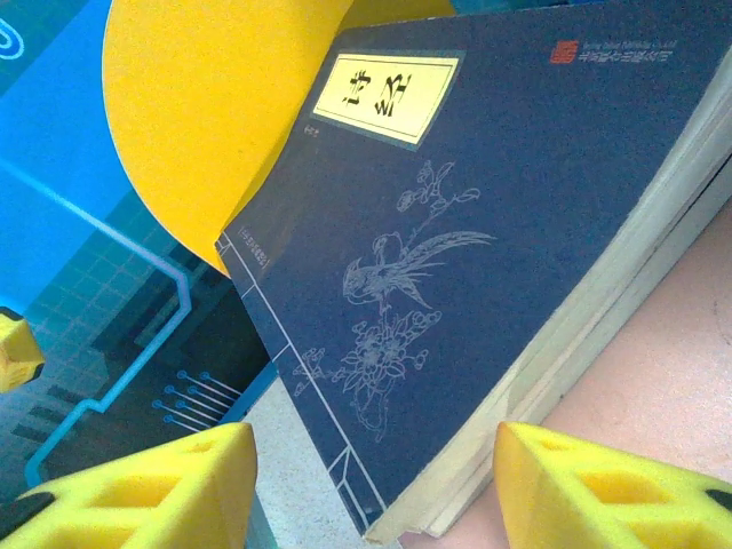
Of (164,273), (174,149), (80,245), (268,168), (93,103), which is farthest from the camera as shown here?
(164,273)

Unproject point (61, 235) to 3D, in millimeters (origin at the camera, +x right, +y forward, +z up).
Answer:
(-470, 680, 68)

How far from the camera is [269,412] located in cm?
83.3

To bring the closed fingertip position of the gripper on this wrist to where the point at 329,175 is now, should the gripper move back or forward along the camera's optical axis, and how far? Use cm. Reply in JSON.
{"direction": "forward", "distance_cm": 9.4}

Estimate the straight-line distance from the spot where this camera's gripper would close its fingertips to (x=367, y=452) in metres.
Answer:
0.023

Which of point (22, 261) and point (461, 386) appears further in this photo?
point (22, 261)

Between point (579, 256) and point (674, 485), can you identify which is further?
point (579, 256)

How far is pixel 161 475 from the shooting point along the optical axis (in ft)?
0.230

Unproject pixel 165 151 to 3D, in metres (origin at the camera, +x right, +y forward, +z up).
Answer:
(-0.098, 0.215, 0.062)

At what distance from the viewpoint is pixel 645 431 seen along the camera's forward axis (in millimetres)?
99

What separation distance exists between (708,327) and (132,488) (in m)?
0.122

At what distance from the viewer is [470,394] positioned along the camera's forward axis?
10.3 centimetres

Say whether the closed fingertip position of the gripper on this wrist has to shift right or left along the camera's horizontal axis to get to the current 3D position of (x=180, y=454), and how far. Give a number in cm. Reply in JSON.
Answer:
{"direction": "left", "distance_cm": 3.3}

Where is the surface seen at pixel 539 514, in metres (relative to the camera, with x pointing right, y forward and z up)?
(0.027, 0.070, -0.037)

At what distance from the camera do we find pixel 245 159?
23.2cm

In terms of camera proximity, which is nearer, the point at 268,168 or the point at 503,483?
the point at 503,483

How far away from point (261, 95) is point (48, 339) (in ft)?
2.327

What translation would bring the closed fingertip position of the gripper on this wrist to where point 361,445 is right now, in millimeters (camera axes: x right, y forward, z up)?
(-3, 23, -9)

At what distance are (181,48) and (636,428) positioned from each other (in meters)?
0.225

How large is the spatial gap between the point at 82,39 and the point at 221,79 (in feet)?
1.843

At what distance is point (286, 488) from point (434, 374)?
678 mm

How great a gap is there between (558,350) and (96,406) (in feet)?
2.955

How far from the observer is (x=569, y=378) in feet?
0.369

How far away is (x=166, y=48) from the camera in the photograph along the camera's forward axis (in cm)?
19.9

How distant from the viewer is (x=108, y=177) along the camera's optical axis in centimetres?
68.2

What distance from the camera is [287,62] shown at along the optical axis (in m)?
0.223

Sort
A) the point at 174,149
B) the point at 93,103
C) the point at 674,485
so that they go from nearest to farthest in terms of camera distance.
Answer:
the point at 674,485 < the point at 174,149 < the point at 93,103
